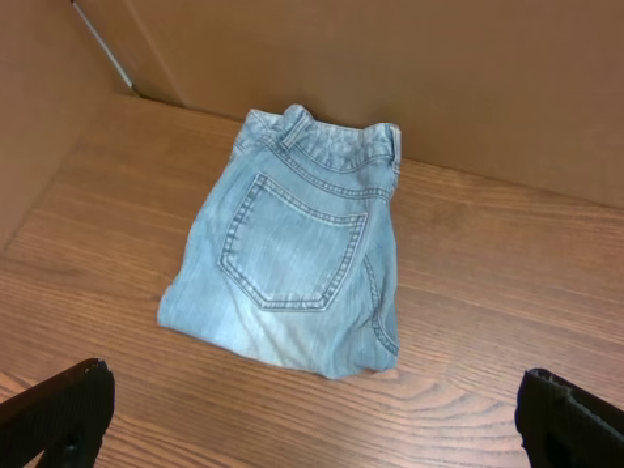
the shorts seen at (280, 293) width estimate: 20.6 cm
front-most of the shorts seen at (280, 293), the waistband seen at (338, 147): the shorts
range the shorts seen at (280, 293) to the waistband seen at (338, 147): 19.0 cm
